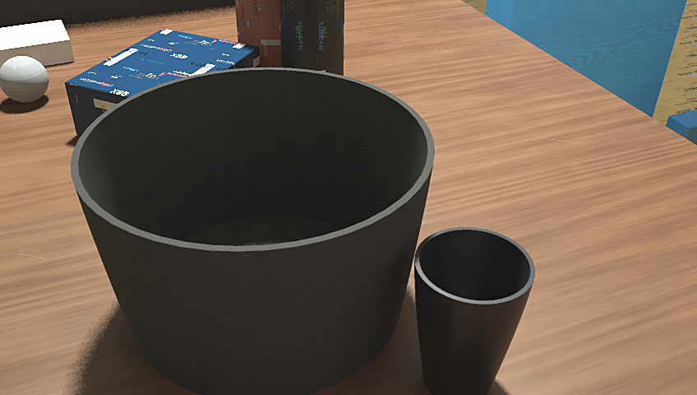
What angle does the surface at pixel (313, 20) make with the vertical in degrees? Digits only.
0
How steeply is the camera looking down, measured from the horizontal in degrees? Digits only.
34
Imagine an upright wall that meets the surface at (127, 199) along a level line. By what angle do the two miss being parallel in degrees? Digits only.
6
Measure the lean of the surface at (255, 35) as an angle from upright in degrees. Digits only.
0
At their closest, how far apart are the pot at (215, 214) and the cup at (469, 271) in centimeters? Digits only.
0.7
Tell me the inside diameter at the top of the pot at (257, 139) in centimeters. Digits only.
17.3
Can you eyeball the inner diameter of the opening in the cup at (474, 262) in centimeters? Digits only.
5.0
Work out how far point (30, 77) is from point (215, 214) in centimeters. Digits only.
25.0
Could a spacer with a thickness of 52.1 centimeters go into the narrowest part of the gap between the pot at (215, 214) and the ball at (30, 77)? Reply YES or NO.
NO.
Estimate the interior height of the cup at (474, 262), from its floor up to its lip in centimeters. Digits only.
7.5
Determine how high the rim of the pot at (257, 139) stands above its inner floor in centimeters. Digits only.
10.2
